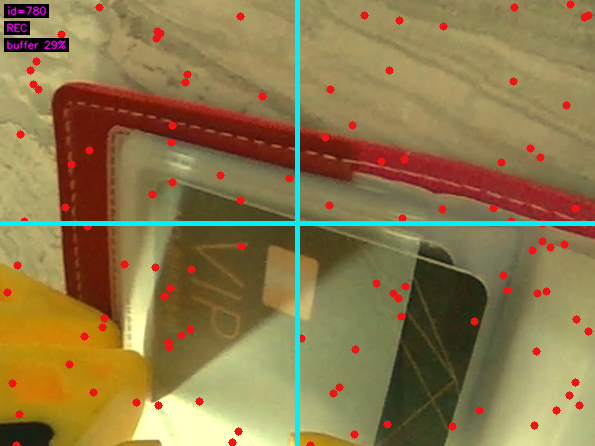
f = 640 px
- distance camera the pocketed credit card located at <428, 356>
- approx. 95 millimetres
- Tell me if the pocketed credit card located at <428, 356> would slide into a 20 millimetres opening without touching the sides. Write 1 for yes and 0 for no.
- 0
